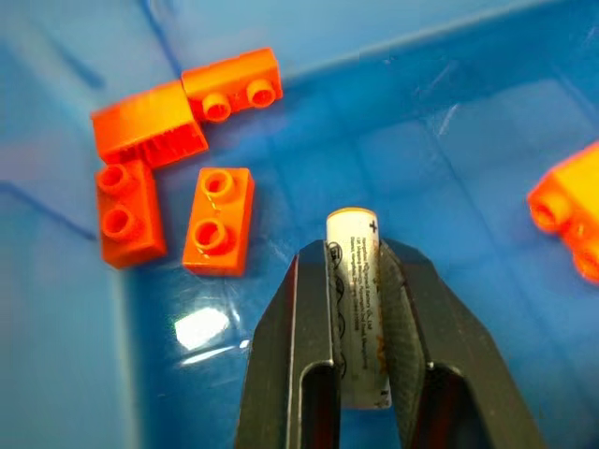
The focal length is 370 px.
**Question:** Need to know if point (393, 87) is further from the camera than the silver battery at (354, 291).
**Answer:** Yes.

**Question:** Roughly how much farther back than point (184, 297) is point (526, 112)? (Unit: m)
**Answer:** About 0.021 m.

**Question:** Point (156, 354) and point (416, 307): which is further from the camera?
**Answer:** Point (156, 354).

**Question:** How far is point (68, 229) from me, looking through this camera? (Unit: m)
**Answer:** About 0.122 m.

